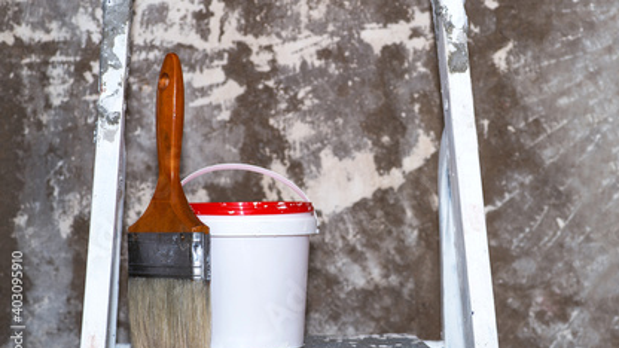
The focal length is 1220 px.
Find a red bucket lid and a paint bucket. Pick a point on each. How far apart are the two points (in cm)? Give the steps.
Red bucket lid: pixel (250, 208), depth ≈ 116.1 cm
Paint bucket: pixel (258, 268), depth ≈ 115.9 cm
Offset across the image ≈ 5.7 cm
Depth offset = 116.1 − 115.9 = 0.2 cm
Total distance = √(offset across the image² + depth offset²) = √(5.7² + 0.2²) = 5.7 cm
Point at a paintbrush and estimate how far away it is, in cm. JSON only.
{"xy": [170, 247], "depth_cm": 110.6}
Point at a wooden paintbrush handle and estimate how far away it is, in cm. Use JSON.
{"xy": [168, 159], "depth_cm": 112.3}
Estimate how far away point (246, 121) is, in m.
1.609
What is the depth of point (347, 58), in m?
1.623
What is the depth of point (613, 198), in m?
1.632
